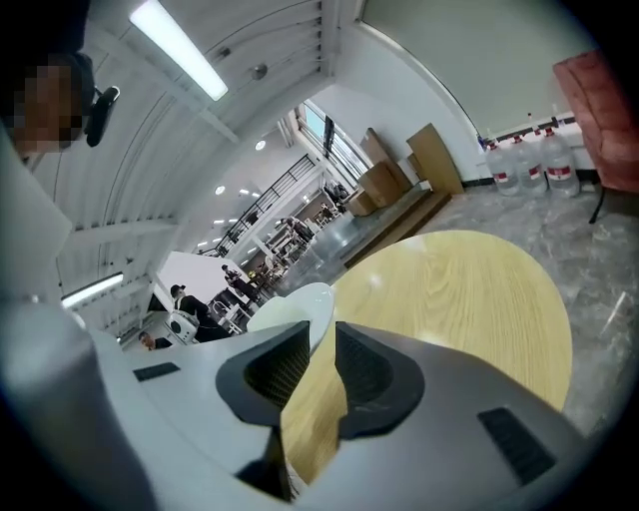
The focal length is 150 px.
Next: depth of the surface at (335, 121) minus depth of the surface at (383, 138). In m, please. Just the number. -> 0.60
Next: depth of the surface at (386, 188) minus depth of the surface at (389, 297). In m, please. Just the number. -> 2.06
Next: depth of the surface at (383, 192) minus depth of the surface at (435, 286). In m, please. Just the number. -> 2.14
Estimate the distance that separates the surface at (386, 188) and the surface at (435, 286). In m, please. Just the number. -> 2.59
Range to the surface at (386, 229)? In m, please. Just the number. -> 2.10
Let me check the distance from the surface at (383, 192) to the surface at (386, 229). In m, please. Just the number. -> 0.75
